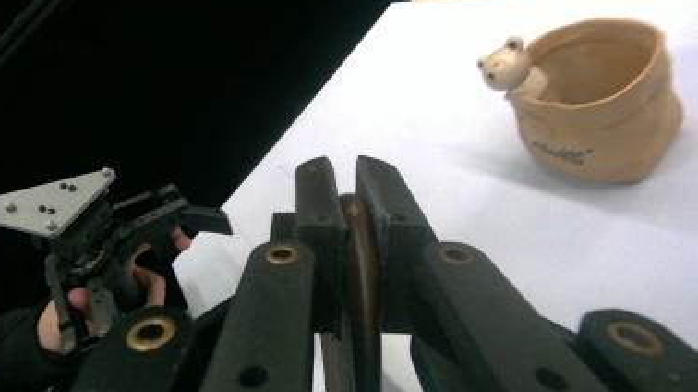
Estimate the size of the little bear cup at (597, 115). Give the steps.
True size ≈ 10.1 cm
Edges: (575, 23), (613, 182)
Apparent size = √((613 − 575)² + (182 − 23)²) = 163 px
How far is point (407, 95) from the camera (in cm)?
44.5
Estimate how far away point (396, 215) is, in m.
0.081
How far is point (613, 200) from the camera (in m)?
0.245
